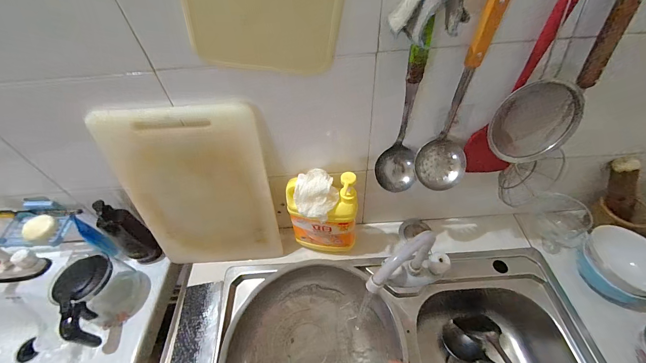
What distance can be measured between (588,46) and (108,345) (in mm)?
1033

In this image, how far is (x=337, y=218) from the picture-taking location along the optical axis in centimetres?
57.5

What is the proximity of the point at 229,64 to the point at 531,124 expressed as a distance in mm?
493

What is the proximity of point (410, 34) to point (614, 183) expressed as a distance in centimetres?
59.1

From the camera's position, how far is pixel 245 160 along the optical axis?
522 millimetres

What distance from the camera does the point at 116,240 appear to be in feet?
2.170

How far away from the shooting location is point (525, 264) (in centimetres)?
63.9

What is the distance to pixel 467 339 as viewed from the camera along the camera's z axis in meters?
0.673

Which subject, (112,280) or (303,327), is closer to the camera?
(303,327)

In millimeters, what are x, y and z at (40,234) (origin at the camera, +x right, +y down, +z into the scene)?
(-646, 122, 637)

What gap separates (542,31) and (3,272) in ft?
4.109

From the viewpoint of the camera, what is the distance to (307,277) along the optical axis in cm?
58.7

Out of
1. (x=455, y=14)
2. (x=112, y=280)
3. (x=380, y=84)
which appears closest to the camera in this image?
(x=455, y=14)

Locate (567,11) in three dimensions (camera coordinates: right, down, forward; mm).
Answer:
(305, -213, 348)

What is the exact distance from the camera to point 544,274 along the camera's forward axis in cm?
61.5

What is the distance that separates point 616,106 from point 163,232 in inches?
45.30

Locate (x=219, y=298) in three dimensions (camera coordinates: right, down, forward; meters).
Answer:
(-0.233, 0.266, 0.631)

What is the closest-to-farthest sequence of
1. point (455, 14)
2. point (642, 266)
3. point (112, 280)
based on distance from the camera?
point (455, 14) → point (642, 266) → point (112, 280)

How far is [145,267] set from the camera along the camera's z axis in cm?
70.4

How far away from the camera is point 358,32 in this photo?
38.4cm

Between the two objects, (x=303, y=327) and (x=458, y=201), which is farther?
(x=458, y=201)

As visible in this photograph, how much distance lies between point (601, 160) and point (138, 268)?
3.566 ft
